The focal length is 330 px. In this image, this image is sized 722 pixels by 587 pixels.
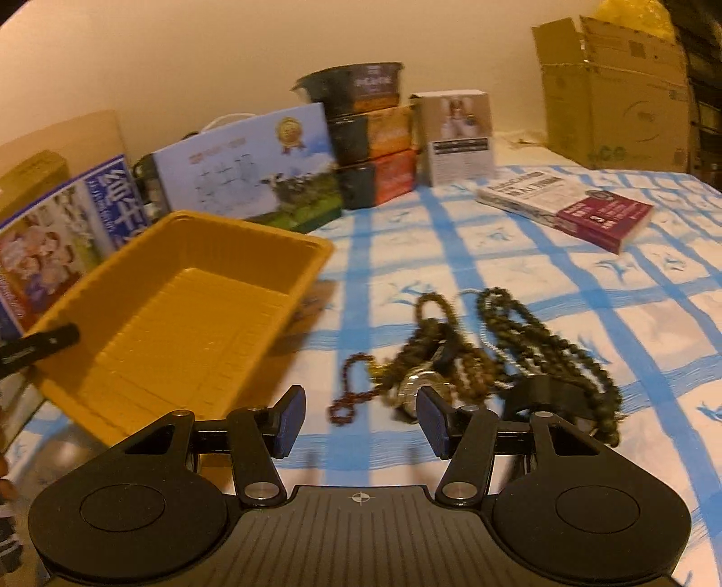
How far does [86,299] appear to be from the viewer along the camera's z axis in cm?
22.8

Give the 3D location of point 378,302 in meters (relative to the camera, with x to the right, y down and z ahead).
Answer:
(0.019, -0.009, 0.341)

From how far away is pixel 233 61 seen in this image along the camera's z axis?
956 mm

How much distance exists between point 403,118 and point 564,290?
44.5 centimetres

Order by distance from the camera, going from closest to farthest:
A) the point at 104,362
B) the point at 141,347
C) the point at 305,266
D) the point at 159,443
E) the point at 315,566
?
the point at 315,566 → the point at 159,443 → the point at 104,362 → the point at 141,347 → the point at 305,266

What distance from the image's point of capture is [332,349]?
0.969 feet

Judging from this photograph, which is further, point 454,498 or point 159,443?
point 159,443

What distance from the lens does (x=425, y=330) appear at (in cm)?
24.8

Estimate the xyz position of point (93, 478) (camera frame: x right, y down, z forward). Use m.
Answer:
(-0.056, 0.035, 0.047)

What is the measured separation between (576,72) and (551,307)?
0.743 metres

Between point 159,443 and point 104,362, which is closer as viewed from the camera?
point 159,443

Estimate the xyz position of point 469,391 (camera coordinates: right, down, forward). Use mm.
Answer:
(76, 56, 223)

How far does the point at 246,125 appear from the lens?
0.402 meters

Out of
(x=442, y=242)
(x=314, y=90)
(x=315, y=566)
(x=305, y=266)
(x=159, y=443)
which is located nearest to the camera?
(x=315, y=566)

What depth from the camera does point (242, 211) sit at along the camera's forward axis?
44.7 centimetres

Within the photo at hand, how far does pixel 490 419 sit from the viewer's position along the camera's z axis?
8.5 centimetres

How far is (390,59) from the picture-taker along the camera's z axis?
96.8 centimetres

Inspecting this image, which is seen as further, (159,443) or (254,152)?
(254,152)

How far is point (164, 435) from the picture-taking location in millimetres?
77

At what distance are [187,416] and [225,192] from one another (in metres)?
0.410

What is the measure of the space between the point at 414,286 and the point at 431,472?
0.209 m

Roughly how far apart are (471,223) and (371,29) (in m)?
0.993

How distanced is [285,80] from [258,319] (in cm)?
111.9
